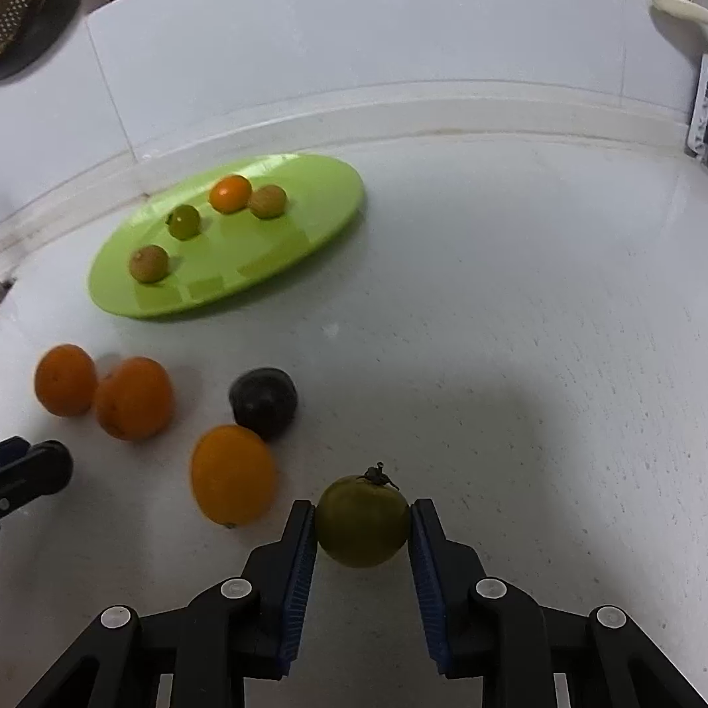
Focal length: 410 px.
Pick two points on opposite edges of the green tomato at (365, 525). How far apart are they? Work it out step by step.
Actual size ≈ 2.7 cm
Opposite edges: (335, 480), (388, 559)
Apparent size = √((388 − 335)² + (559 − 480)²) = 95 px
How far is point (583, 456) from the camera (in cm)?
14.5
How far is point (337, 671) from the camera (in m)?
0.112
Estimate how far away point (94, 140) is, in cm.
30.6
